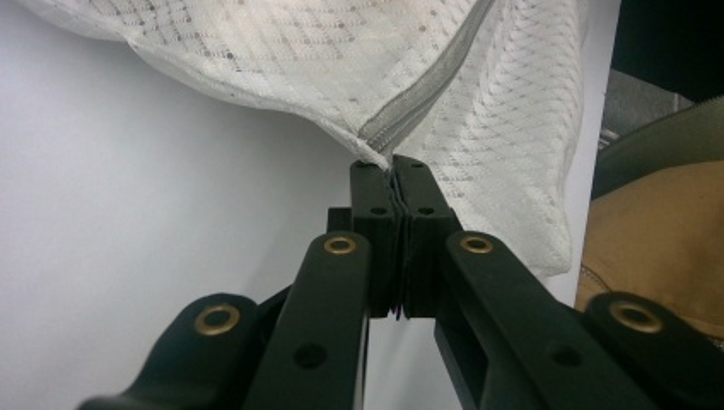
Question: Quick one: depth of the spot at 427,77? In cm, please. No need to be exact. Just the number.
Answer: 15

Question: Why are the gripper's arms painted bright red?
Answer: The gripper's arms aren't red; they are black.

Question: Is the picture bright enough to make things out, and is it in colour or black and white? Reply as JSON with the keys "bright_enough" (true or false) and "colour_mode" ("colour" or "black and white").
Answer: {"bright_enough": true, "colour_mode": "colour"}

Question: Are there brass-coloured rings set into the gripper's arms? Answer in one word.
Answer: Yes

Question: how much deeper in the frame is pixel 163,226 than pixel 460,359
In cm, please. No need to be exact. Just the number.
Answer: 8

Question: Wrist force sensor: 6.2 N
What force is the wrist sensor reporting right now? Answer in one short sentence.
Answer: The wrist force sensor reads 6.2 N.

